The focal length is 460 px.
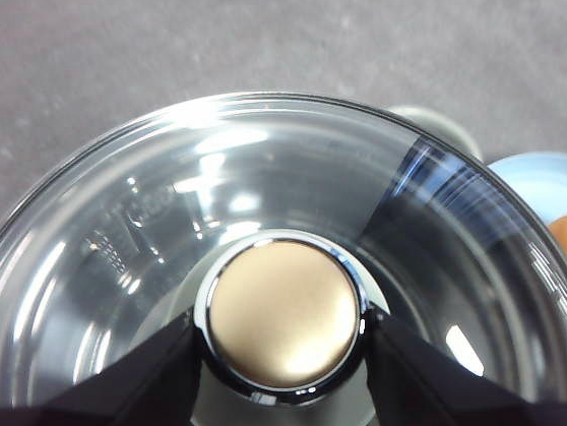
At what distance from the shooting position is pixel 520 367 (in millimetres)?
188

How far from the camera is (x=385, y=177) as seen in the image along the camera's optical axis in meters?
0.208

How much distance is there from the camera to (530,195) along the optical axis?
381 millimetres

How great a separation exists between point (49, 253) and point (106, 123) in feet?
0.751

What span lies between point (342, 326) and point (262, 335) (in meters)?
0.019

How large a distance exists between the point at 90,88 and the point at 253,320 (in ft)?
1.207

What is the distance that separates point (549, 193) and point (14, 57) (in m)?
0.480

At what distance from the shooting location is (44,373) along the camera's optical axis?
0.616ft

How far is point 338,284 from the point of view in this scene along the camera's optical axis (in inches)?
4.39

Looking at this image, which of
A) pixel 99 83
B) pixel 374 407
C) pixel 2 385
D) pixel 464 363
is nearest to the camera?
pixel 374 407

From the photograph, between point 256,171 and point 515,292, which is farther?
point 256,171

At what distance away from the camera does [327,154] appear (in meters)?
0.213

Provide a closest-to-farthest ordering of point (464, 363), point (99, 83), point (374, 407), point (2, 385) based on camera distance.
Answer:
1. point (374, 407)
2. point (2, 385)
3. point (464, 363)
4. point (99, 83)

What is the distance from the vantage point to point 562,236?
317 mm

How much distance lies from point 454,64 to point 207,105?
33.0cm

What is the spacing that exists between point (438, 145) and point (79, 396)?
16.4 cm

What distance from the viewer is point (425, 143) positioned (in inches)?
7.80

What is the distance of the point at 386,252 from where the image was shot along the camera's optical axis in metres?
0.217

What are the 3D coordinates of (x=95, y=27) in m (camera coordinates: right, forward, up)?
(-0.180, 0.447, 0.176)

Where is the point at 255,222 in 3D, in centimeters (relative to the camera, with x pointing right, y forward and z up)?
(-1.4, 22.7, -0.5)

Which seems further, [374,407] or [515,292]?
[515,292]

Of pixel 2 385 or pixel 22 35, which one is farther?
pixel 22 35

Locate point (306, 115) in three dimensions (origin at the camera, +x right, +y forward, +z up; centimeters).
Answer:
(1.0, 21.1, 4.4)
